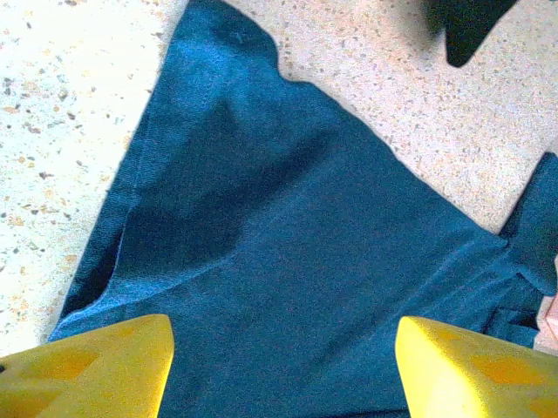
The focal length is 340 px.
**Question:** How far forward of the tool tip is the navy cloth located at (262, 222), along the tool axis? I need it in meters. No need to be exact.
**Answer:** Roughly 0.07 meters.

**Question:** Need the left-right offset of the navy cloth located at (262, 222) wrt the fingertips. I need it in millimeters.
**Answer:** Best guess: 10 millimeters left.

